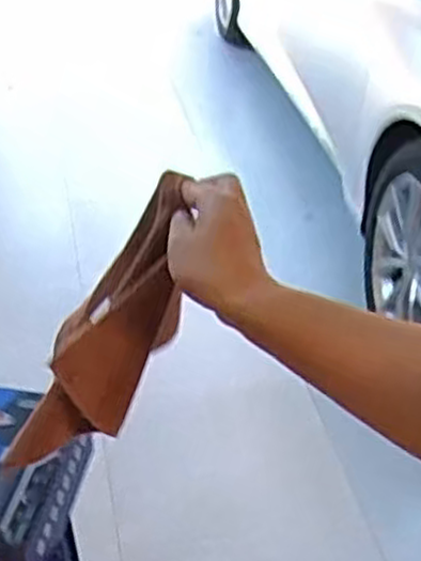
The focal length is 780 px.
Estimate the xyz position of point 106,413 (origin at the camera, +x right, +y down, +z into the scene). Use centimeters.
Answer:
(-10.5, 13.4, 77.2)

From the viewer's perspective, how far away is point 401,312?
7.543 ft

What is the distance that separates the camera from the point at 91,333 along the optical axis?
29.22 inches

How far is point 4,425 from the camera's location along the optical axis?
111.4cm

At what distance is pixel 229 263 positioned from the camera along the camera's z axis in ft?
1.964

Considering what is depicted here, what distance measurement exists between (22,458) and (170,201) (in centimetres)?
33.5

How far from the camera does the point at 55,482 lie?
105.9cm

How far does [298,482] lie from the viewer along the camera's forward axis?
1835 mm

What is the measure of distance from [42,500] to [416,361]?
0.670 metres

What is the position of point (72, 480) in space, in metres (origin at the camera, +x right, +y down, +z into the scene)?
(-0.200, 0.289, 1.088)

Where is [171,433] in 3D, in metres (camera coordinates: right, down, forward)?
(-0.091, 0.362, 1.815)

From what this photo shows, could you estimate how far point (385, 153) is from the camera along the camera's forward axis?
239.2 centimetres

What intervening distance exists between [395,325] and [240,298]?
112 millimetres

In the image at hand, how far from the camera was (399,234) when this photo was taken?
233.1cm

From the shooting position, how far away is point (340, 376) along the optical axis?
548 mm
